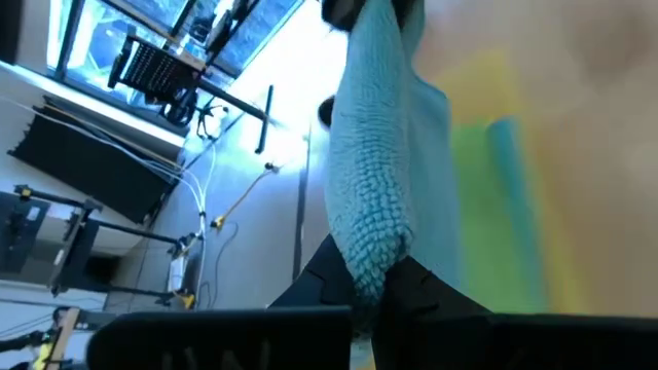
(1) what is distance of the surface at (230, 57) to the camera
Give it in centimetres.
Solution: 379.1 centimetres
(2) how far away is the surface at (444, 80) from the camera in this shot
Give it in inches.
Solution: 15.6 inches
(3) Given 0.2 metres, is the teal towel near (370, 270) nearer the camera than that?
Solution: Yes
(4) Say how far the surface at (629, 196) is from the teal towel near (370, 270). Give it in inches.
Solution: 9.8 inches
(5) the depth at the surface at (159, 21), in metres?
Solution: 3.465 metres
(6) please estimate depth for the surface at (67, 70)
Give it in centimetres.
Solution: 402.8 centimetres
